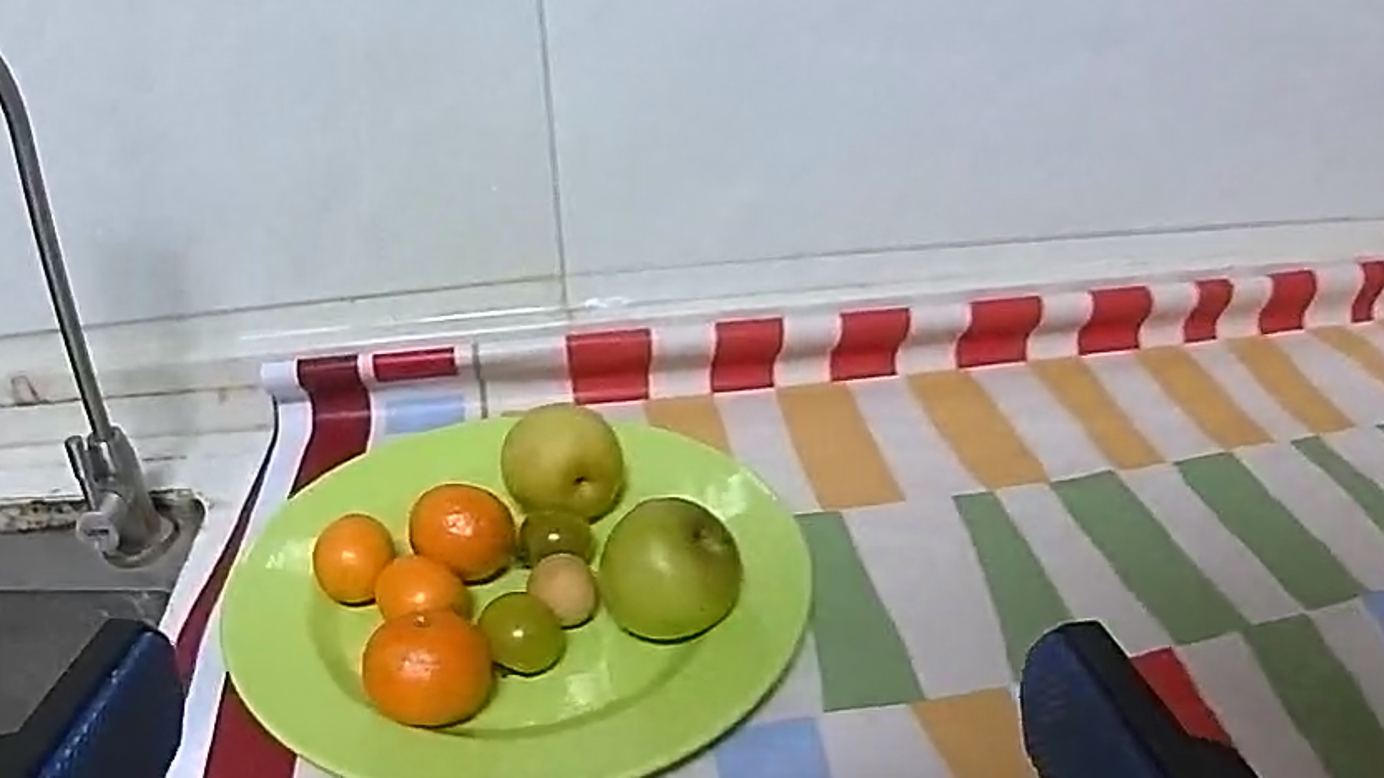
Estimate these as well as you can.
Someone wants to drag the apple seen at (x=673, y=562) to the orange seen at (x=432, y=660). Do they drag it right or left in the picture?
1) right
2) left
2)

With the gripper camera view in mind, would the apple seen at (x=673, y=562) be wider than 10 cm?
1) Yes
2) No
2)

Judging by the image, which way, down or up, should the apple seen at (x=673, y=562) go to reach the lime green plate seen at (x=617, y=713)?
1) up
2) down
2)

is a 8 cm opening between the fingers wide enough for the orange seen at (x=432, y=660)?
1) Yes
2) No
1)

